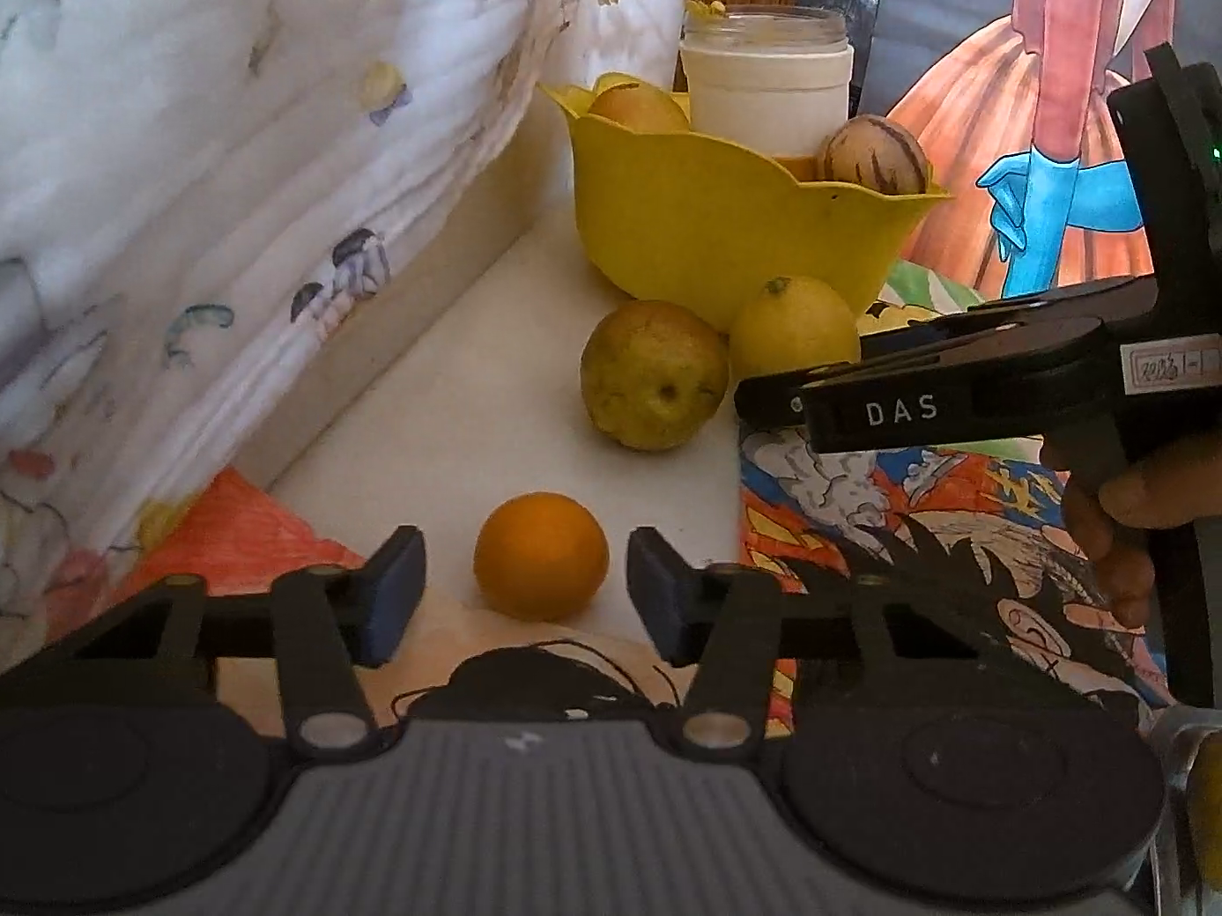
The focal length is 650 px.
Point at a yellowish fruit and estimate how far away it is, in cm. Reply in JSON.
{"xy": [654, 369], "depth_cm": 20.3}
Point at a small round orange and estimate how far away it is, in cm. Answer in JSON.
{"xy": [542, 551], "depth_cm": 15.3}
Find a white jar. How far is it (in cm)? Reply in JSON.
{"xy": [766, 70], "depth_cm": 23.7}
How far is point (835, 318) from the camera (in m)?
0.22
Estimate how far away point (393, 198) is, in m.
0.17
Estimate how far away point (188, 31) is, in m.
0.07
